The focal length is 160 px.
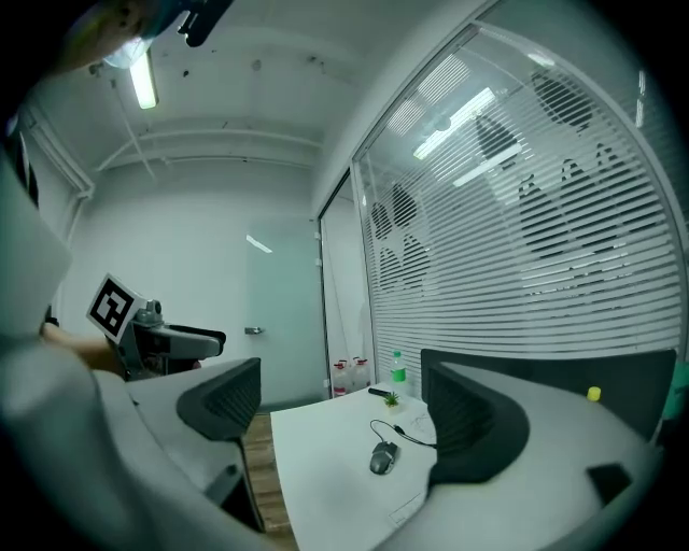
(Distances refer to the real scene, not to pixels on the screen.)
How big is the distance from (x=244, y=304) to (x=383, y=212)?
1609 millimetres

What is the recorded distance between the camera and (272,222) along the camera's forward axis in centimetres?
181.8

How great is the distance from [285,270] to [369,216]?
1.14m

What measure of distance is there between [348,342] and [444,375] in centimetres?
209.6

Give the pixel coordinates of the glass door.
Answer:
[286, 323]

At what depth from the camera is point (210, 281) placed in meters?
1.50

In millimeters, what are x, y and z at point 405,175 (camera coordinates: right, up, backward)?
(324, 560, -736)

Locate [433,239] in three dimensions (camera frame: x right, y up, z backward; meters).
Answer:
(0.378, 0.180, -0.623)

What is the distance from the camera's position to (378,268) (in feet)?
3.11

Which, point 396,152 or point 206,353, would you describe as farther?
point 396,152

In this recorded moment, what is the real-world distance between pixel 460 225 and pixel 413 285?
12.70 inches

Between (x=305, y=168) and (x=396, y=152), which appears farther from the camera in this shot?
(x=305, y=168)

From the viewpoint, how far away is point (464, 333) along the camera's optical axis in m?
0.48

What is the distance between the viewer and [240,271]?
1.62m

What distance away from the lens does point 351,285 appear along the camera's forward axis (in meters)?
2.18

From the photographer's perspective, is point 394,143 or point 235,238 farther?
point 235,238

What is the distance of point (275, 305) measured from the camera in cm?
165.9

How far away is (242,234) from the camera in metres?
1.69
